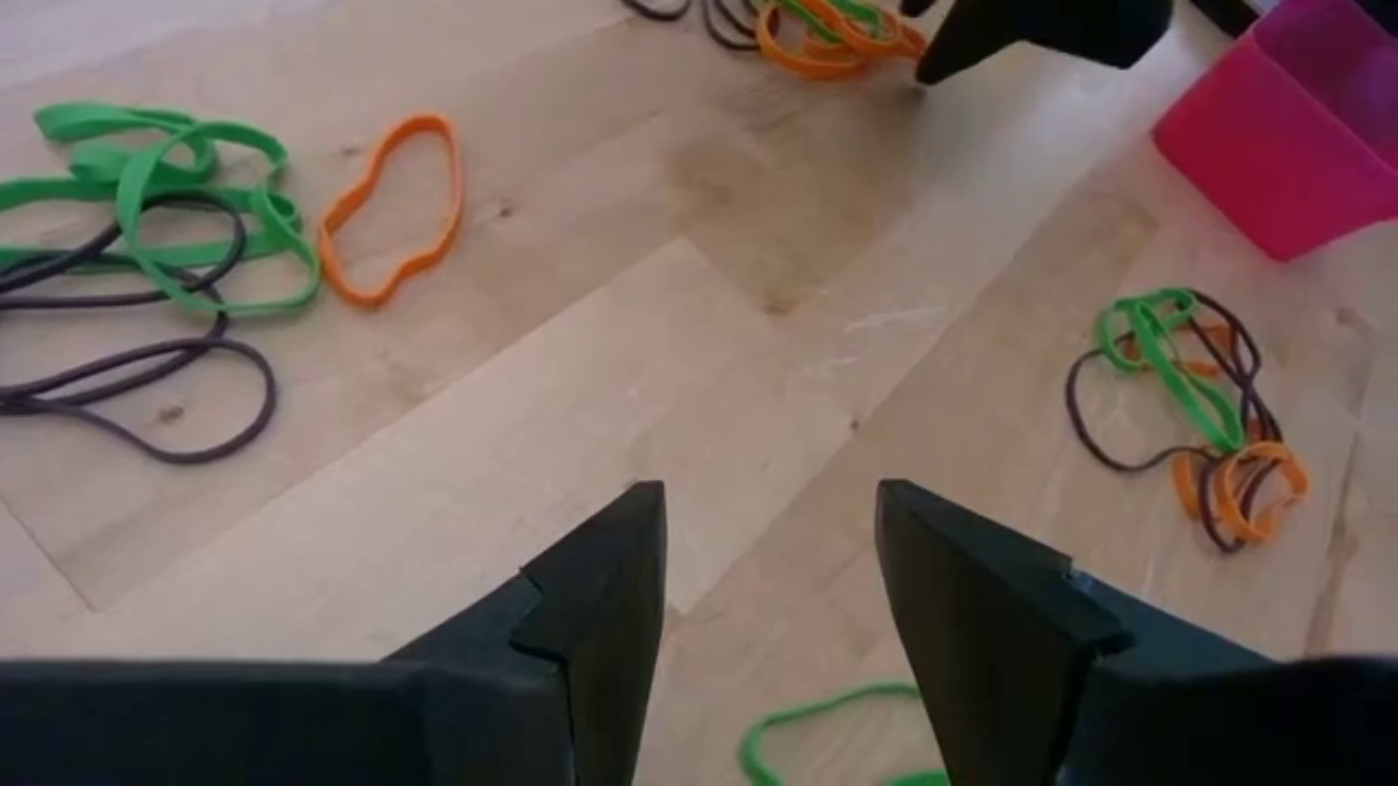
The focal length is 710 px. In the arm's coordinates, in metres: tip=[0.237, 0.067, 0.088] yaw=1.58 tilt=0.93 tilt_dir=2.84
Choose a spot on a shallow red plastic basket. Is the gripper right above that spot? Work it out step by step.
Shallow red plastic basket: at (1278, 132)
Where the gripper would land: (607, 639)
Gap right in the image ≈ 0.328 m
Gap up in the image ≈ 0.270 m
Image right, in the arm's axes = (cos(yaw), sin(yaw)) = (cos(1.58), sin(1.58)) = (-0.009, 1.000)
Image up, in the arm's axes = (-sin(yaw), cos(yaw)) = (-1.000, -0.009)
Move = gap right × image right + gap up × image up = 0.328 × (-0.009, 1.000) + 0.270 × (-1.000, -0.009) = (-0.273, 0.326) m
Target = tip + move = (0.237, 0.067) + (-0.273, 0.326) = (-0.036, 0.393) m
Length of the move = √((-0.273)² + 0.326²) = 0.425 m
Lined up (within 0.02 m)? 0.425 ≥ 0.02, so no
